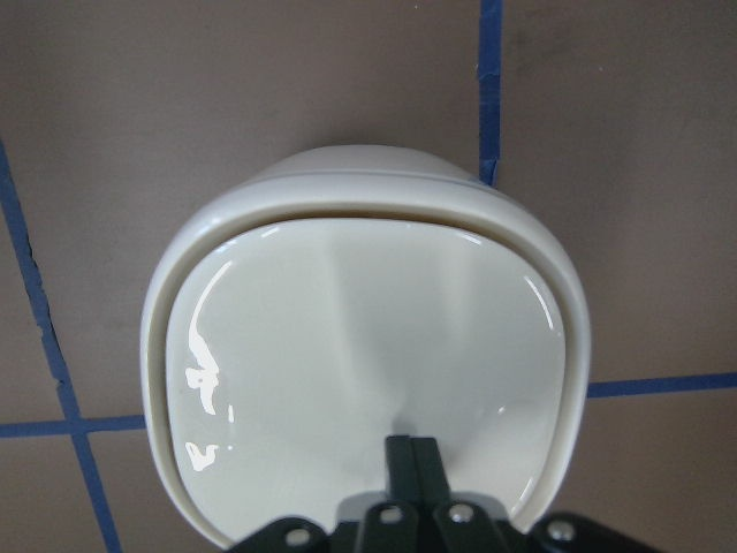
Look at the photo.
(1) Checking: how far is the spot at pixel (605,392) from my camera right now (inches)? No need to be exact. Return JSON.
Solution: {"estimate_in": 12}
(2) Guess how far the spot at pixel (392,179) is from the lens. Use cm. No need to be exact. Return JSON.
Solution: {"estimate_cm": 14}
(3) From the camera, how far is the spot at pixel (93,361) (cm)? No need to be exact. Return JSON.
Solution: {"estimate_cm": 30}
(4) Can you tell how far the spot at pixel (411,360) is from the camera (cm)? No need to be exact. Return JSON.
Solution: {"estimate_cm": 15}
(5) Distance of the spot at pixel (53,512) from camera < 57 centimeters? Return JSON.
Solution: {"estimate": true}
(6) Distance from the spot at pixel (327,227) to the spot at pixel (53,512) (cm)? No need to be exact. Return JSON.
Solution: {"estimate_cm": 32}
